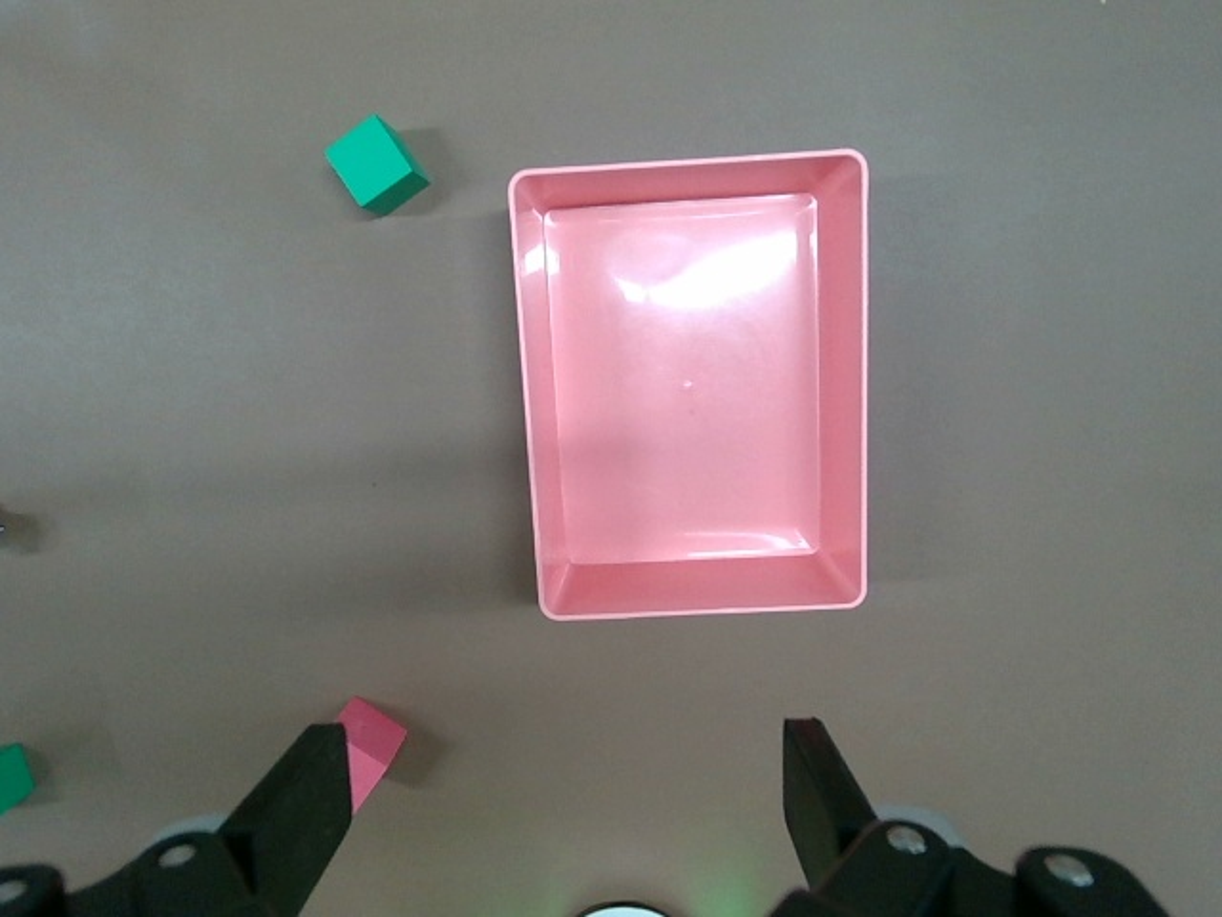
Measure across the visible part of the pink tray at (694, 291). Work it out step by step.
True span ≈ 32.5 cm
Edge pixels: (686, 162), (708, 612)
Span in the image = sqrt((708 - 686)^2 + (612 - 162)^2) = 451 px
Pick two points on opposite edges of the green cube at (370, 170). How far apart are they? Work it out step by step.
True span ≈ 5.3 cm
Edge pixels: (347, 187), (405, 146)
Span in the image = sqrt((405 - 347)^2 + (187 - 146)^2) = 71 px
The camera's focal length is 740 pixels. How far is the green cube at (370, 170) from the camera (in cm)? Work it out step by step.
Distance from the camera = focal length * true span / span in the image = 740 * 5.3 / 71 = 55.2 cm
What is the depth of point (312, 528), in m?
0.651
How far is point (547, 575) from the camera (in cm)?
56.8
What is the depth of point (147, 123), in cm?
59.2
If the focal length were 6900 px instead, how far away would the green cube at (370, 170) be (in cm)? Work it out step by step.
Distance from the camera = focal length * true span / span in the image = 6900 * 5.3 / 71 = 515.1 cm
